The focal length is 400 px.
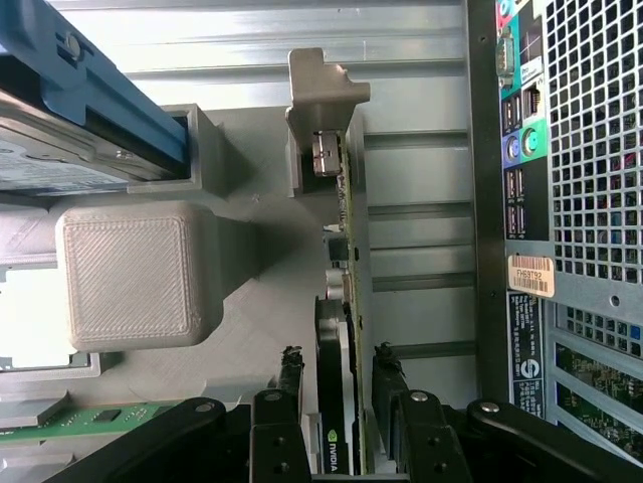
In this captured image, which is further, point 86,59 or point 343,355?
point 343,355

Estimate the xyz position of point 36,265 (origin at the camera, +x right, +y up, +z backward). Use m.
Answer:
(-0.143, -0.010, -0.197)

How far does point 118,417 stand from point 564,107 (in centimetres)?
25.0

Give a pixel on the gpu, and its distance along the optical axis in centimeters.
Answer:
(335, 391), 14.2 centimeters

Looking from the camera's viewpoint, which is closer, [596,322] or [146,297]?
[146,297]

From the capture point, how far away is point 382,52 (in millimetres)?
219

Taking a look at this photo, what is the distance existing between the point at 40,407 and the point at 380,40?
0.864 feet

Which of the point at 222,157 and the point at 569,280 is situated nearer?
the point at 569,280

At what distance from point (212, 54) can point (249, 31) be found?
0.024m

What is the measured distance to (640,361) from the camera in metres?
0.146

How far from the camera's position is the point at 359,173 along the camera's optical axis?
0.217 m

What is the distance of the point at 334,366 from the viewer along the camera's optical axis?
141 mm

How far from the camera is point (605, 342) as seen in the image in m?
0.166

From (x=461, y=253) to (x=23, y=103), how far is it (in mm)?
204

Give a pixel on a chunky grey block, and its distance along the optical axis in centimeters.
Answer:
(135, 272), 7.4 centimeters

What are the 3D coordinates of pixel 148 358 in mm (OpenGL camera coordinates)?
(-94, -61, -213)

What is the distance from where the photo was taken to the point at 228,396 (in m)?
0.210

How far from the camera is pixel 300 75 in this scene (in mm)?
93

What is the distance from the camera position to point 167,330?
74mm
